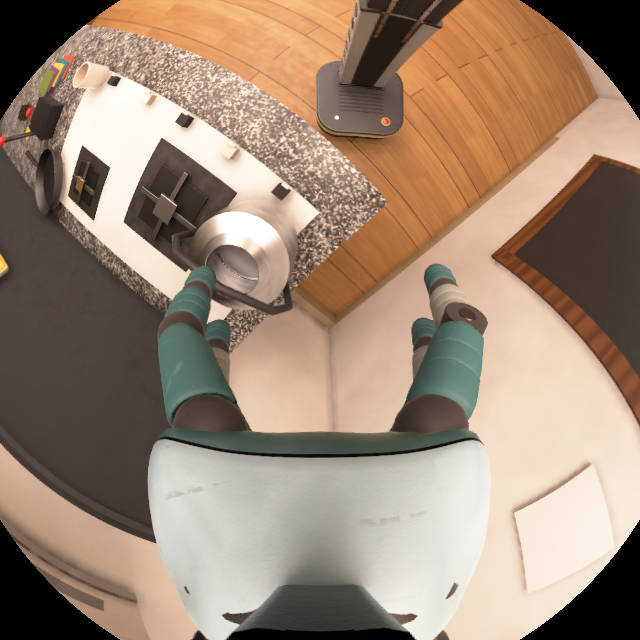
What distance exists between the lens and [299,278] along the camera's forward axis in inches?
24.15

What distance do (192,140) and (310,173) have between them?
30.8cm

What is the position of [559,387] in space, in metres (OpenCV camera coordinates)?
(0.761, 0.215, 0.408)

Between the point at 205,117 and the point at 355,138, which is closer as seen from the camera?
the point at 205,117

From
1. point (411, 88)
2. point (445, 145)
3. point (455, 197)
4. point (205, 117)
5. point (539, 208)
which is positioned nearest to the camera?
point (205, 117)

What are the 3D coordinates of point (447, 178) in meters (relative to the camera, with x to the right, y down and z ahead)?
(0.840, -0.932, 1.130)

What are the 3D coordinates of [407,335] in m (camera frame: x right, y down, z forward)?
(0.451, 0.080, 1.112)

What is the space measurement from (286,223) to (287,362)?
34.10 inches

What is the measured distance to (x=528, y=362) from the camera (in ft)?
1.80

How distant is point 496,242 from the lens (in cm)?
91.8

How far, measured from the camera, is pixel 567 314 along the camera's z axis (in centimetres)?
46.2

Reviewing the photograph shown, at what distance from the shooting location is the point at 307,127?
0.38m

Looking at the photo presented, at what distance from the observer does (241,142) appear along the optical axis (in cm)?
39.1

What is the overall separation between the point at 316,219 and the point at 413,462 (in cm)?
55.5

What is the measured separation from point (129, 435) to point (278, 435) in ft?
2.11

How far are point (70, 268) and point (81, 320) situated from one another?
0.734 ft

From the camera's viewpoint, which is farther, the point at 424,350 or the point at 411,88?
the point at 411,88

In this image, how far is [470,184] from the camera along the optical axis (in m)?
1.13

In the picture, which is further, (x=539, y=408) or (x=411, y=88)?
(x=411, y=88)

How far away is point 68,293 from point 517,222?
1.99 meters

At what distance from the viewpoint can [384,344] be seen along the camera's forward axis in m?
1.21

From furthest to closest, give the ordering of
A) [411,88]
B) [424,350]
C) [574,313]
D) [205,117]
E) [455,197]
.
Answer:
1. [455,197]
2. [411,88]
3. [574,313]
4. [205,117]
5. [424,350]

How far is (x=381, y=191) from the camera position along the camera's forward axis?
122.6cm
